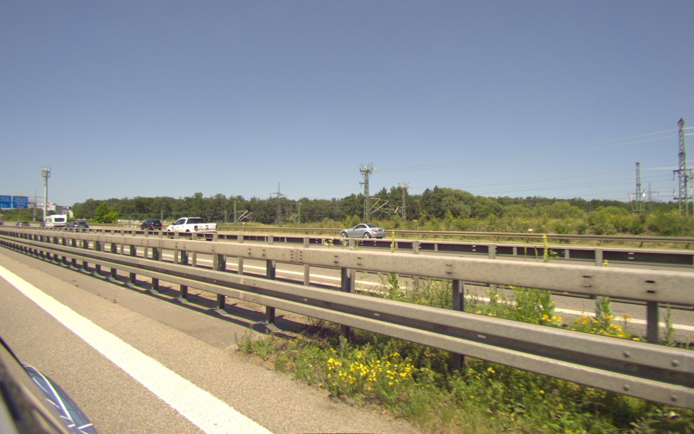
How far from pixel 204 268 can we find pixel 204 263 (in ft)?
5.35

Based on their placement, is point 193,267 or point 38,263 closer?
point 193,267

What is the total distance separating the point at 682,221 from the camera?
23.0 metres

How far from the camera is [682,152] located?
33830 millimetres

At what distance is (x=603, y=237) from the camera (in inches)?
854

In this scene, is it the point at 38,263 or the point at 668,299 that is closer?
the point at 668,299

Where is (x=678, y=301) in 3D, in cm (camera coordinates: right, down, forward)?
(202, 50, 216)

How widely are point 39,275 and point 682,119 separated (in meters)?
48.5

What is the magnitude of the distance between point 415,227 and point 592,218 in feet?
49.2

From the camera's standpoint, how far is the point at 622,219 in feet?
81.8

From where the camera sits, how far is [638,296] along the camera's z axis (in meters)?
2.24

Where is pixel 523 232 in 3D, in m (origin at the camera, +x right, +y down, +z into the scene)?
(14.07, 1.22, 27.82)

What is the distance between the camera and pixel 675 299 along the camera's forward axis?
2.12 metres

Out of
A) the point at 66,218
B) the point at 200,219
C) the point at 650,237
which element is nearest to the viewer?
the point at 650,237

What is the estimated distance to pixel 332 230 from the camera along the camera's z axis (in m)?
43.3

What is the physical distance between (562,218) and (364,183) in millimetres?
36867

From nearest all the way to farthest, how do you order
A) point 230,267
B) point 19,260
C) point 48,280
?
point 48,280, point 230,267, point 19,260

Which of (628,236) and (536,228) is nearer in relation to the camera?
(628,236)

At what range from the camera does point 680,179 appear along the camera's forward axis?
35.0m

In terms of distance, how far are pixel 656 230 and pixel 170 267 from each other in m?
28.9

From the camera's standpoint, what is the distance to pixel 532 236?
955 inches

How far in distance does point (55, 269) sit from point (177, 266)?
3.59 meters

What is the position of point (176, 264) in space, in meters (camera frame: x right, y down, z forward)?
(-5.76, 1.67, 12.59)
